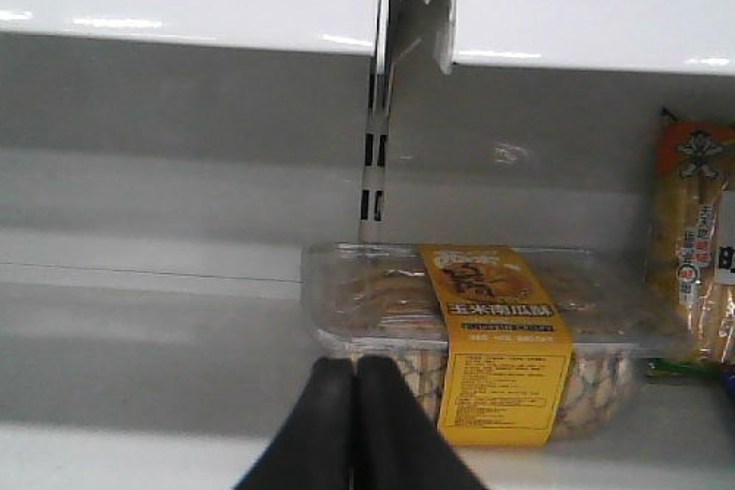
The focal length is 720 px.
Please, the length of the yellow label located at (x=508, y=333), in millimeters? 144 mm
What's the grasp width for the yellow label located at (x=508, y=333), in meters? 0.073 m
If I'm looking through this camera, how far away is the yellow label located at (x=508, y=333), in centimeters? 42.5 cm
